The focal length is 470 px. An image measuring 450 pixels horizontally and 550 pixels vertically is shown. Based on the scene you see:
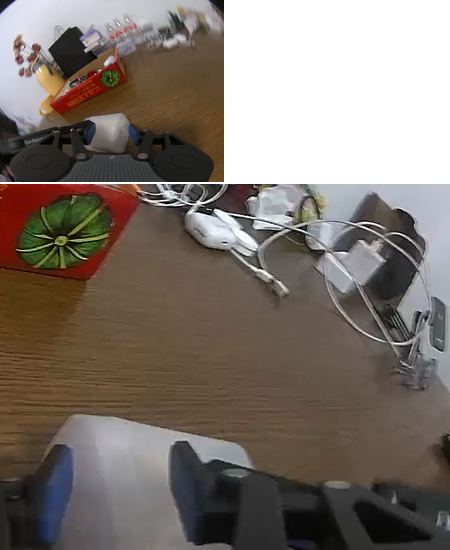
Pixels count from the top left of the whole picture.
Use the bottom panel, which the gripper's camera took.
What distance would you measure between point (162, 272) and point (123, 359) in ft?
0.462

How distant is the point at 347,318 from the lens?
661 mm

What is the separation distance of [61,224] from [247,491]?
0.209m

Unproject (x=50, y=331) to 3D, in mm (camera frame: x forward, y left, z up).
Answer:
(244, 94, 19)

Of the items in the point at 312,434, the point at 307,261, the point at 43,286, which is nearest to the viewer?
the point at 43,286

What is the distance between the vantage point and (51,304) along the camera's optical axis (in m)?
0.260

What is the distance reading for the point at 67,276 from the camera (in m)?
0.290

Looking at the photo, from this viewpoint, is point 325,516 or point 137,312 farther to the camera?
point 137,312

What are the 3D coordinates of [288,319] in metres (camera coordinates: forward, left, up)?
(0.506, -0.069, 0.050)

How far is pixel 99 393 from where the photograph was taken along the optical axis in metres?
0.237

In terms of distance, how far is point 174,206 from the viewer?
0.525 meters

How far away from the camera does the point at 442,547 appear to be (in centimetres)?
7.1

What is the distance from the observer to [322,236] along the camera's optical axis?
2.854 feet

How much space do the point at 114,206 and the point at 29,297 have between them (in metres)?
0.073

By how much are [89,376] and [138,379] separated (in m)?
0.033

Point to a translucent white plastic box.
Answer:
(127, 489)

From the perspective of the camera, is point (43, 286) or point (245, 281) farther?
point (245, 281)

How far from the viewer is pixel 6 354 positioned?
0.212 meters
